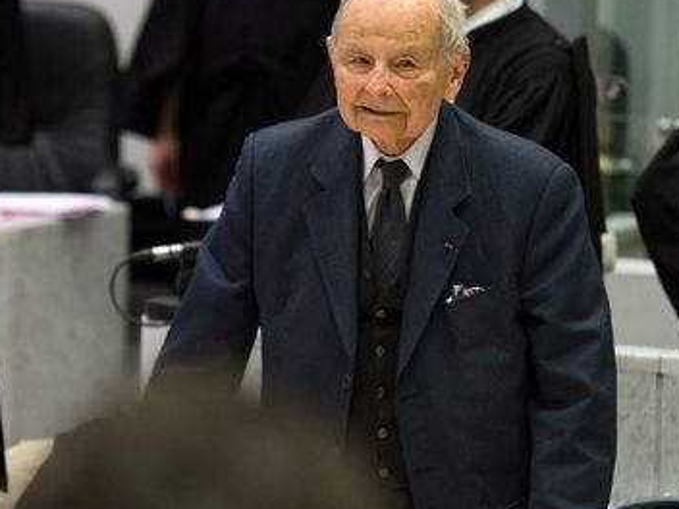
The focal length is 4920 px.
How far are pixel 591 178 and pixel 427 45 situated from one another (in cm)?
287

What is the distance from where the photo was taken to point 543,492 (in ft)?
24.8

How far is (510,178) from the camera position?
25.5 ft

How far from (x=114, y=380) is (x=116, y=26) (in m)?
18.7

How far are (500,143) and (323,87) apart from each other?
3.16 m

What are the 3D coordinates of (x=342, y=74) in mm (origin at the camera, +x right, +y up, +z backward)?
(5, 285, -7780)

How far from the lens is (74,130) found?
17.8 m

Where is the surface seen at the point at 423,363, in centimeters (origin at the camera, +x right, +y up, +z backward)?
(13, -17, -763)

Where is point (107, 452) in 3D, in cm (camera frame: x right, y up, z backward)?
(-13, -11, -273)

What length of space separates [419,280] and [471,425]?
0.78 feet

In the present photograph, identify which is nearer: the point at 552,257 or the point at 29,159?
the point at 552,257

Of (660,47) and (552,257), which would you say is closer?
(552,257)

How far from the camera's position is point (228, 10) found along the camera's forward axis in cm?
1598

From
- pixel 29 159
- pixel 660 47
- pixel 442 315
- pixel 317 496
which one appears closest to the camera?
pixel 317 496

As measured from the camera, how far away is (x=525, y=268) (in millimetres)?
7686

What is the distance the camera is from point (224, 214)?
313 inches

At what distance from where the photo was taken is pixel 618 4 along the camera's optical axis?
542 inches

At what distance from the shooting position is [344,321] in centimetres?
764

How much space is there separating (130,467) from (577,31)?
1089 cm

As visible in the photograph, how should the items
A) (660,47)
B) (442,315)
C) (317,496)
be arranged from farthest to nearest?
1. (660,47)
2. (442,315)
3. (317,496)

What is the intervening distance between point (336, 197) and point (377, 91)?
0.68ft

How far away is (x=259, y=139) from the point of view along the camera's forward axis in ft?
26.3

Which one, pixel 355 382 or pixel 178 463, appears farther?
pixel 355 382
